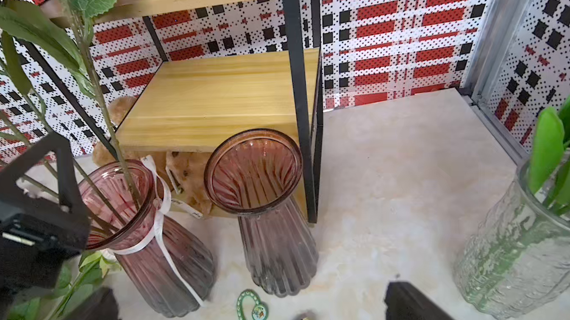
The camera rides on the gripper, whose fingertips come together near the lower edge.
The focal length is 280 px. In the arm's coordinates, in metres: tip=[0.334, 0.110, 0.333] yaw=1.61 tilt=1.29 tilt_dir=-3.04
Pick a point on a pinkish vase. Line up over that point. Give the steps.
Pinkish vase: at (167, 257)
Spot straight below the gripper: below the image
Offset right in the image ≈ -0.141 m
Offset up in the image ≈ 0.121 m
Image right, in the arm's axes = (cos(yaw), sin(yaw)) = (cos(1.61), sin(1.61)) = (-0.039, 0.999)
Image up, in the arm's axes = (-sin(yaw), cos(yaw)) = (-0.999, -0.039)
Move = offset right × image right + offset up × image up = -0.141 × (-0.039, 0.999) + 0.121 × (-0.999, -0.039) = (-0.115, -0.146) m
New position = tip + move = (0.334, 0.110) + (-0.115, -0.146) = (0.219, -0.036) m
Distance to move = √((-0.115)² + (-0.146)²) = 0.186 m
Lined up already (within 0.02 m)? 0.186 ≥ 0.02, so no
